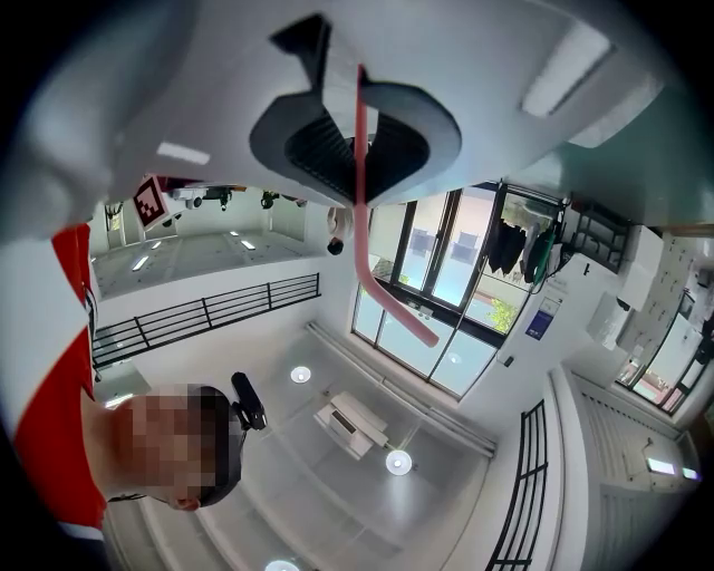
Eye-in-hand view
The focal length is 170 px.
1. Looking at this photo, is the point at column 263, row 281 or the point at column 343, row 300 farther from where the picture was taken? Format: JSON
{"result": "point at column 343, row 300"}
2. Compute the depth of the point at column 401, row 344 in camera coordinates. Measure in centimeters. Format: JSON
{"result_cm": 415}
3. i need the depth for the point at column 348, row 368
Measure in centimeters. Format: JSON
{"result_cm": 499}
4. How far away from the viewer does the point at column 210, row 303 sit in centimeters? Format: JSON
{"result_cm": 298}
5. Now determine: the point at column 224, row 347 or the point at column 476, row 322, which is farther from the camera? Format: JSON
{"result": "point at column 224, row 347"}
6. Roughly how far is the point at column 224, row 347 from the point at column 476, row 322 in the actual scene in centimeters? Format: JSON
{"result_cm": 579}
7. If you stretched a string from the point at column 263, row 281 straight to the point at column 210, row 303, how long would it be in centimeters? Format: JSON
{"result_cm": 134}
